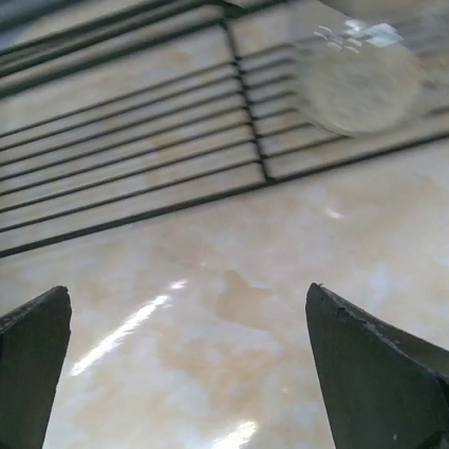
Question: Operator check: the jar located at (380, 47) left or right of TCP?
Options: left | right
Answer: right

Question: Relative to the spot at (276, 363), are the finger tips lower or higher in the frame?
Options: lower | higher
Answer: higher

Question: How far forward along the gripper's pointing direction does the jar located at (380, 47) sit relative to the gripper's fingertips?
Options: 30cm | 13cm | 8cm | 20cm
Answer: 20cm

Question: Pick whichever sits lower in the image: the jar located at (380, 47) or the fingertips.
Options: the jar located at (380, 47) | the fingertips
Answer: the fingertips

